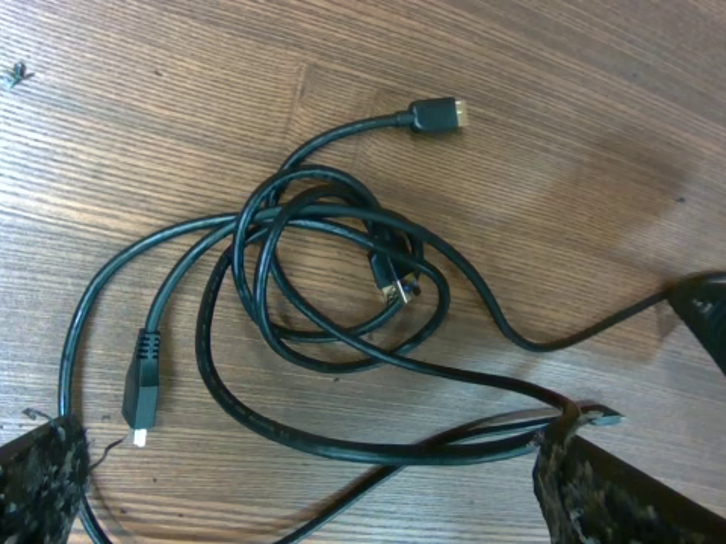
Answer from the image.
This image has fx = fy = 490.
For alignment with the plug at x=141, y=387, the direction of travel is left.
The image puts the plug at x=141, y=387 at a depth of 0.219 m.
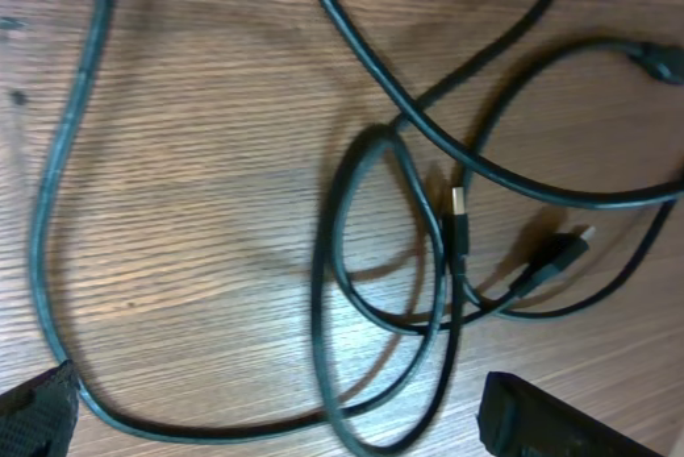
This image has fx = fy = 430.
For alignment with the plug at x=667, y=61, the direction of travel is right.
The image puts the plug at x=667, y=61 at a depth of 0.207 m.
